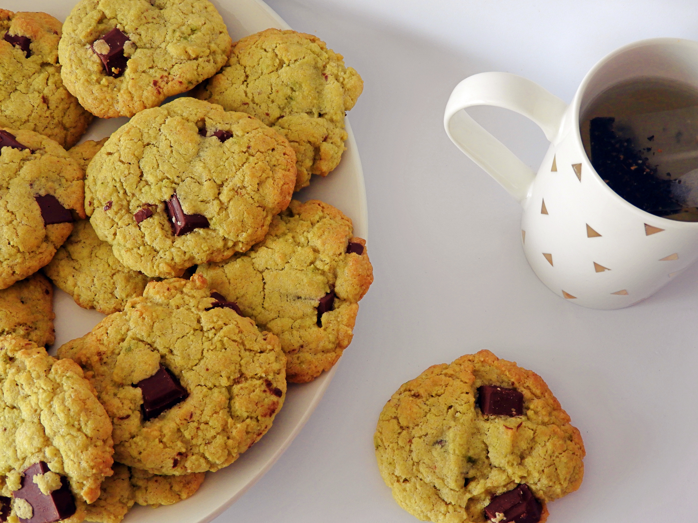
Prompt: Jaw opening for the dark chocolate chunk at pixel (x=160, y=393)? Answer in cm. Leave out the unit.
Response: 1.6

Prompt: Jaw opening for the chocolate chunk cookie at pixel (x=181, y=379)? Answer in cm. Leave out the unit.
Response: 7.9

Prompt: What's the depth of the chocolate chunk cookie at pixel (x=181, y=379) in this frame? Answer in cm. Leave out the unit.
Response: 30.4

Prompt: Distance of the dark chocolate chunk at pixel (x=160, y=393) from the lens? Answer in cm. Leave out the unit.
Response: 29.8

